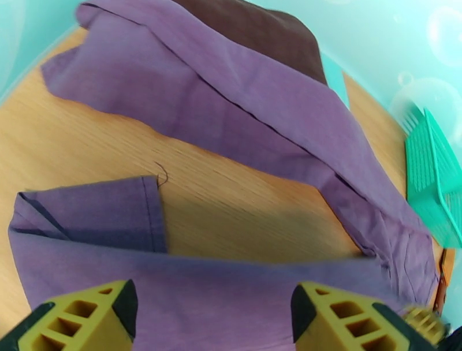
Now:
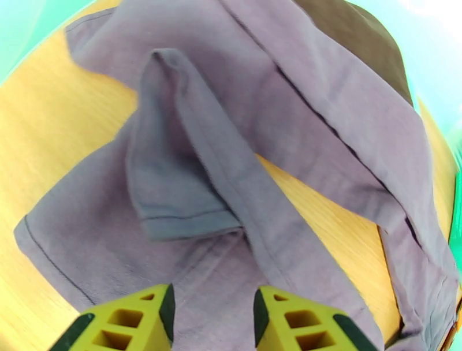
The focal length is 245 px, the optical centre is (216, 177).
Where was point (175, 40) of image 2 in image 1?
[123, 68]
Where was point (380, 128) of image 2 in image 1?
[292, 106]
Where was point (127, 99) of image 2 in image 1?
[94, 117]
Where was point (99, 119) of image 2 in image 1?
[74, 134]
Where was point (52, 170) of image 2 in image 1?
[43, 174]
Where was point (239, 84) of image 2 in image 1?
[172, 93]
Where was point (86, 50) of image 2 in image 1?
[60, 83]
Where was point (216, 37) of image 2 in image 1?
[151, 62]
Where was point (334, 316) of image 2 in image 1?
on the gripper
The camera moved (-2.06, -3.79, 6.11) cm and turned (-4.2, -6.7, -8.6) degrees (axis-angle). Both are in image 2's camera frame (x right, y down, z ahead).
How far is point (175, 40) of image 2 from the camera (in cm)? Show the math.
Match in image 1: (123, 68)
Lens distortion: too large to triangulate
Depth by eye ~ 15.6 cm
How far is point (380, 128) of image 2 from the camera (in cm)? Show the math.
Match in image 1: (292, 106)
Lens distortion: too large to triangulate
Depth by eye ~ 17.2 cm
